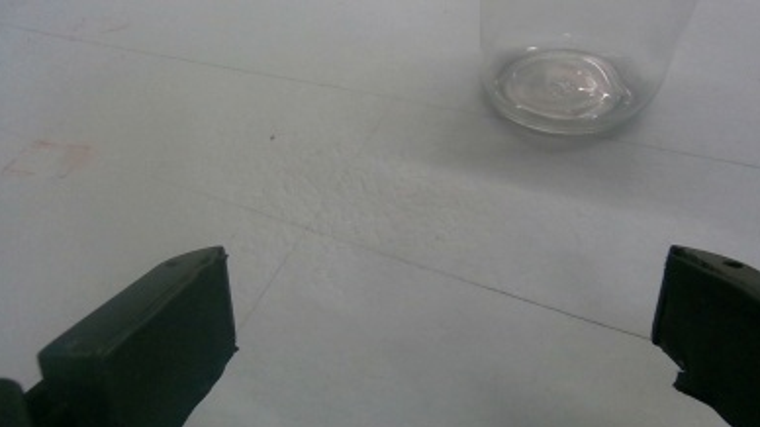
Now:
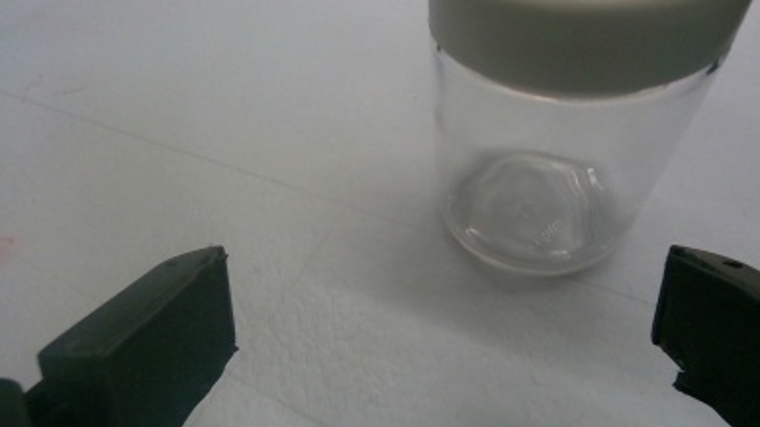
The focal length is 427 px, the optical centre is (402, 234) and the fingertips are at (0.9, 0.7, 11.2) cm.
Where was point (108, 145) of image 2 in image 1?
[161, 69]
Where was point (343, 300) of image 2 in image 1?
[402, 168]
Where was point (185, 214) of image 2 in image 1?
[244, 116]
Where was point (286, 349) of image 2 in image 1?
[355, 207]
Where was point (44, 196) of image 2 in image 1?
[109, 112]
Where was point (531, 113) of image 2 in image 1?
out of view
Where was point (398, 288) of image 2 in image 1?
[450, 156]
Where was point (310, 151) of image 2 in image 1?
[354, 59]
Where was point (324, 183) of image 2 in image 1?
[370, 82]
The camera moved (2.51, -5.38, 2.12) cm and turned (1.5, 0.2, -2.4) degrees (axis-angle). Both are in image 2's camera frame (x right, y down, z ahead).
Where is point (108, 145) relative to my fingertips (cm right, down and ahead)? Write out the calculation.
In image 1: (161, 69)
Lens distortion: small
Without the rotation = (161, 69) rotated by (-1.5, -0.2, 2.4) degrees = (168, 72)
Shift in y = 72 − 145 = -73 px
Pixels from centre = 72 − 234 = -162 px
Depth = (focal length × move down − pixels from centre × move ahead) / shift = (427 × (-5.38) − (-162) × 2.12) / (-73) = (-2297.26 − (-343.44)) / (-73) = -1953.82 / (-73) = 26.8 cm
Right of the camera = (x − centre x) × depth / focal length = (108 − 402) × 26.8 / 427 = -18.5 cm
Down from the camera = (y − centre y) × depth / focal length = (145 − 234) × 26.8 / 427 = -5.6 cm
Offset = (right, down, depth) − fingertips = (-18.5, -5.6, 26.8) − (0.9, 0.7, 11.2) = (-19.4, -6.3, 15.6) cm
Would closing now pinch that exact spot? no
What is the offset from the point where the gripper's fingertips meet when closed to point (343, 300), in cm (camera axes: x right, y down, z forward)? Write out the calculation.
In image 1: (402, 168)
Lens distortion: small
Without the rotation = (402, 168) rotated by (-1.5, -0.2, 2.4) degrees = (403, 179)
Shift in y = 179 − 300 = -121 px
Pixels from centre = 179 − 234 = -55 px
Depth = (focal length × move down − pixels from centre × move ahead) / shift = (427 × (-5.38) − (-55) × 2.12) / (-121) = (-2297.26 − (-116.6)) / (-121) = -2180.66 / (-121) = 18.0 cm
Right of the camera = (x − centre x) × depth / focal length = (343 − 402) × 18.0 / 427 = -2.5 cm
Down from the camera = (y − centre y) × depth / focal length = (300 − 234) × 18.0 / 427 = 2.8 cm
Offset = (right, down, depth) − fingertips = (-2.5, 2.8, 18.0) − (0.9, 0.7, 11.2) = (-3.4, 2.1, 6.8) cm
Would closing now pinch that exact spot? no
